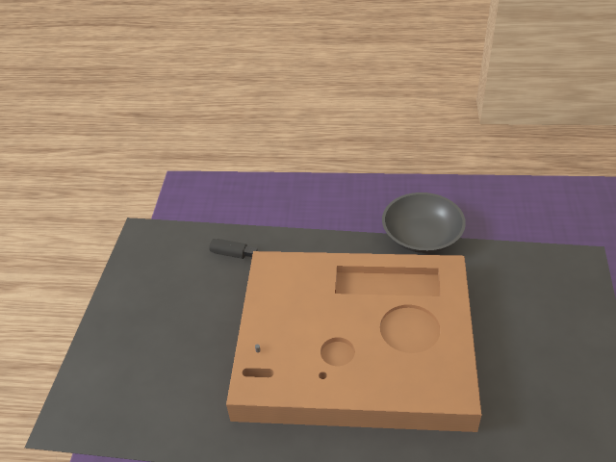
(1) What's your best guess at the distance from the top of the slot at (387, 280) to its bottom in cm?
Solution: 1.0
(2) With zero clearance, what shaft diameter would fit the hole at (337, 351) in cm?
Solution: 2.9
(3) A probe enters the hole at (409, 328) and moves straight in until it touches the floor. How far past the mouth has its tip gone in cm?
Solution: 0.4
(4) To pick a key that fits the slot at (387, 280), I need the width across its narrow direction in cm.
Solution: 3.4
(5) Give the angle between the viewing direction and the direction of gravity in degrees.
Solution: 45
